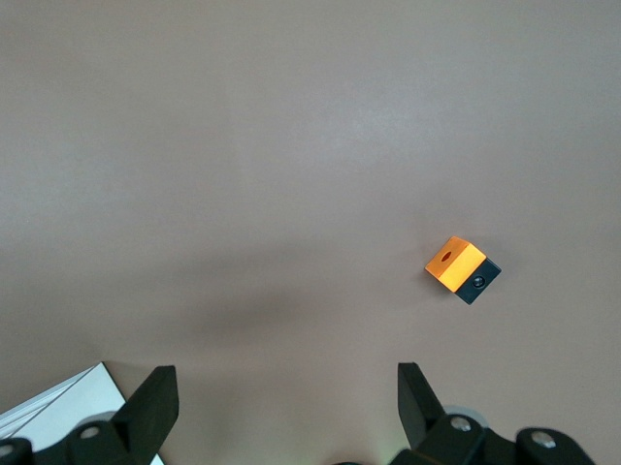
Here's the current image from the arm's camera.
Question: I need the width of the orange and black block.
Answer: 8.9 centimetres

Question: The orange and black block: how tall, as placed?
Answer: 7.4 centimetres

